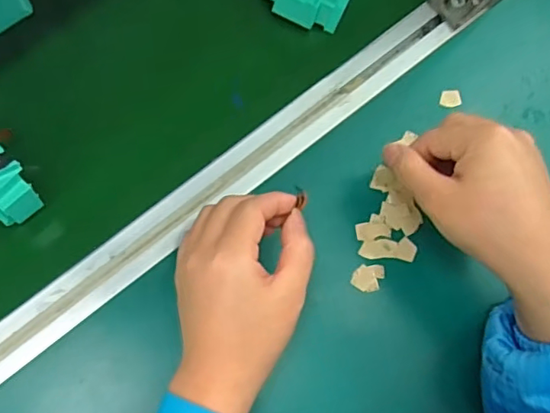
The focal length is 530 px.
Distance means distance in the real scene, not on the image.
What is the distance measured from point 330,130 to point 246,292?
0.19 m

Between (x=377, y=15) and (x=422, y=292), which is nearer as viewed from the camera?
(x=422, y=292)

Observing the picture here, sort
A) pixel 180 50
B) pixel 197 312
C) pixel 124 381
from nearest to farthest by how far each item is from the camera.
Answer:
pixel 197 312
pixel 124 381
pixel 180 50

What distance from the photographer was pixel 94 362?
35.7 cm

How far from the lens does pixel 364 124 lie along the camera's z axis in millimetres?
449

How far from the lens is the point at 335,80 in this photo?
0.46m

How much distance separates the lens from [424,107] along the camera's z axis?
1.523ft

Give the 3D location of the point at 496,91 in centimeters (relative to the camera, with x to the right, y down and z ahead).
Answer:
(17.4, -8.8, 47.8)

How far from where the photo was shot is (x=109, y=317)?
367 millimetres

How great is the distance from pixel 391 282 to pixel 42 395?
273 mm

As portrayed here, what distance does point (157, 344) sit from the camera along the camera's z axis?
368mm

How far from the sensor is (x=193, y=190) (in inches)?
15.98

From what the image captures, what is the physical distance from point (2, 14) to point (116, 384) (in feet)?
0.98

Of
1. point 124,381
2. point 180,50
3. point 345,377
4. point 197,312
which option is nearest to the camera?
point 197,312

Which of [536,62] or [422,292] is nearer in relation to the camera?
[422,292]

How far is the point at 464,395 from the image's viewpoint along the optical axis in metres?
0.40

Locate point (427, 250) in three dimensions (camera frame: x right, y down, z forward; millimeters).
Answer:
(111, 35, 423)

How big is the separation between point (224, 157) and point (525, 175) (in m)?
0.20

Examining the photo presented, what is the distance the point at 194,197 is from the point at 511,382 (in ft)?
0.80

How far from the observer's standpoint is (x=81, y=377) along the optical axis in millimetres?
352

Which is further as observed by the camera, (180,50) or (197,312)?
(180,50)

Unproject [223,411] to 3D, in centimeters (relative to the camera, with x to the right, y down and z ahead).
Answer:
(-3.0, 12.1, 29.9)

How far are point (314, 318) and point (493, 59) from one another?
0.26 metres
